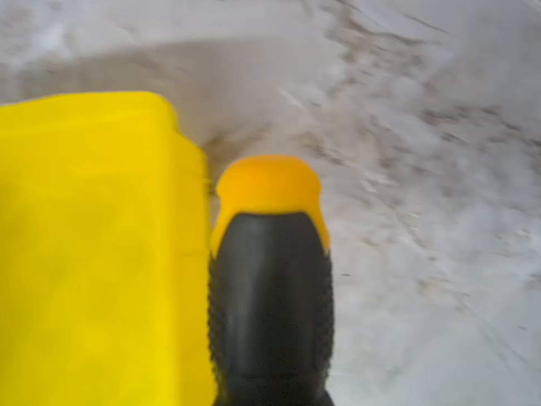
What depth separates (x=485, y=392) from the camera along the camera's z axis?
0.681ft

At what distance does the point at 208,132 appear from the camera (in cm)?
24.8

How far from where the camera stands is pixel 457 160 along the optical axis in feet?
0.724

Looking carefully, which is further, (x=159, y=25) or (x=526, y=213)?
(x=159, y=25)

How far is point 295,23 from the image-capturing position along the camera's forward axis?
0.245m

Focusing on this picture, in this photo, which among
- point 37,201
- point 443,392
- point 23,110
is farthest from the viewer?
point 37,201

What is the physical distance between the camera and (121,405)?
240 mm

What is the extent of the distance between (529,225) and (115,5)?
0.303 meters

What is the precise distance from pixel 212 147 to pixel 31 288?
15.3cm

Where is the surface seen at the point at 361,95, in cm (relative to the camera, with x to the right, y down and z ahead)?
(5.7, -6.3, 23.4)

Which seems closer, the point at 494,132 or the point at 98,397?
the point at 494,132

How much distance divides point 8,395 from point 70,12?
0.255 m

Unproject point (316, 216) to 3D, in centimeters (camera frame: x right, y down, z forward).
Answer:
(0.9, 0.2, 7.1)

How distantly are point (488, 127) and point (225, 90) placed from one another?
0.540ft

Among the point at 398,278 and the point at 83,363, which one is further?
the point at 83,363

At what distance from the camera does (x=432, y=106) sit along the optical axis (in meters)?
0.226

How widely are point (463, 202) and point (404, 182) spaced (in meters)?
0.035

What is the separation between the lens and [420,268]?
21.9 centimetres

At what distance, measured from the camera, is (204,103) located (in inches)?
9.88

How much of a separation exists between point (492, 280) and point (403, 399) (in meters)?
0.081

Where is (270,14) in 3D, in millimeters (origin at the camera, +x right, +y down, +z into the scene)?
(0, -119, 249)

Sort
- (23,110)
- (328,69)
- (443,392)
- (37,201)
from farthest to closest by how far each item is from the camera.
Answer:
(37,201), (328,69), (443,392), (23,110)

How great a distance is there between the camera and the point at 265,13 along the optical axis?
0.818 feet
